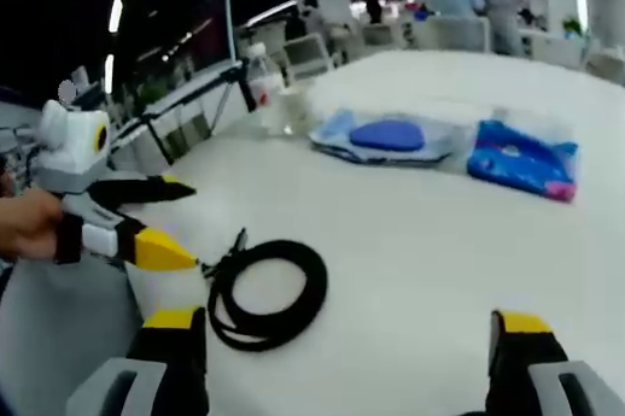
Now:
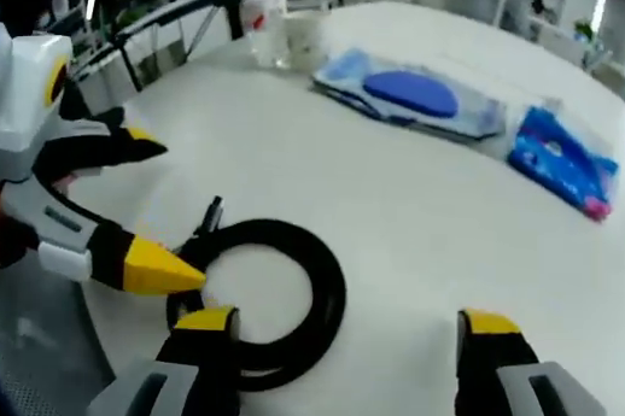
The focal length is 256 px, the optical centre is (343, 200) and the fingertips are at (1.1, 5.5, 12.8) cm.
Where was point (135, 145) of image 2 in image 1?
[168, 187]
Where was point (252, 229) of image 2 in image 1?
[270, 248]
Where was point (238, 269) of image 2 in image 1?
[259, 276]
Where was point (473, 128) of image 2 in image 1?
[433, 153]
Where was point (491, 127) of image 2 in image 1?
[447, 148]
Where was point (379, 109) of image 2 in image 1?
[360, 155]
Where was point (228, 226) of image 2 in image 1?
[252, 247]
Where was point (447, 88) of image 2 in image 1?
[416, 126]
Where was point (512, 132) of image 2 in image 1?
[470, 147]
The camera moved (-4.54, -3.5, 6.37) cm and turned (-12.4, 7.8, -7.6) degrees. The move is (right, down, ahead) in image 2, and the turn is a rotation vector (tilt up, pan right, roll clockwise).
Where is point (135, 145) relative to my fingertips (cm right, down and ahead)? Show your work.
Match in image 1: (168, 187)
Lens distortion: too large to triangulate
Depth ≈ 16.0 cm
Right of the camera ≈ -17.6 cm
Down from the camera ≈ -4.7 cm
From the fingertips = (right, down, depth) − fingertips = (-17.6, -4.7, 16.0) − (1.1, 5.5, 12.8) = (-18.7, -10.2, 3.2) cm
If I closed now, would that point be between the fingertips? no
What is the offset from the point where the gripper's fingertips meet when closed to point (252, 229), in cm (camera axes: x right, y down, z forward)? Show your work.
Match in image 1: (270, 248)
Lens distortion: small
Corrected for the turn = (270, 248) rotated by (12.4, -7.8, 7.6) degrees = (229, 180)
Disparity in y = 180 − 229 = -49 px
Pixels from centre = 180 − 200 = -20 px
Depth = (focal length × move down − pixels from centre × move ahead) / disparity = (256 × (-3.5) − (-20) × 6.37) / (-49) = (-896 − (-127.4)) / (-49) = -768.6 / (-49) = 15.7 cm
Right of the camera ≈ -5.8 cm
Down from the camera ≈ 1.9 cm
From the fingertips = (right, down, depth) − fingertips = (-5.8, 1.9, 15.7) − (1.1, 5.5, 12.8) = (-6.9, -3.6, 2.9) cm
If I closed now, would that point be between the fingertips? no
